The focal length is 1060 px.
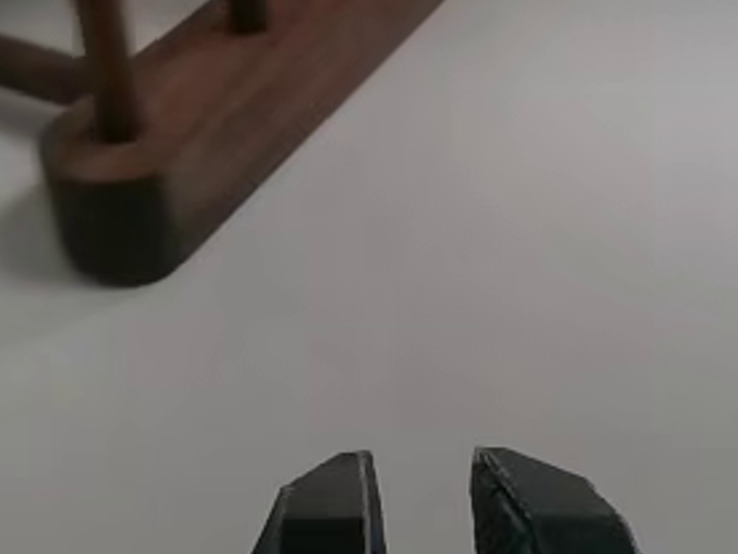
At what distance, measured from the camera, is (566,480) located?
85 millimetres

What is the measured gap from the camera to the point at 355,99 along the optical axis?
20.6cm

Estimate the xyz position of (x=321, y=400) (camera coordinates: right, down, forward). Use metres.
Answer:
(-0.007, 0.018, 0.147)

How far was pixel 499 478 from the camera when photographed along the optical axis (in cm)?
8.7

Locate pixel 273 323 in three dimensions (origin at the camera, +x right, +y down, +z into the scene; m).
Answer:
(-0.015, 0.007, 0.160)

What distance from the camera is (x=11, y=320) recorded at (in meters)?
0.160

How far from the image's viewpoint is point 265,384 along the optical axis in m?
0.150

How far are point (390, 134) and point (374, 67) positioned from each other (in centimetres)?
2.2

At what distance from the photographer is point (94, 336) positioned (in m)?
0.158

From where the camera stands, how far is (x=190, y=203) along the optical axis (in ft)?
0.553

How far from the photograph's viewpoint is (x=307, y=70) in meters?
0.195

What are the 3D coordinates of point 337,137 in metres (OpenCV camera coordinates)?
(-0.006, -0.025, 0.197)

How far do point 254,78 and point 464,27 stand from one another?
0.196ft

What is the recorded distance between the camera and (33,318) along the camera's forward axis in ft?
0.527
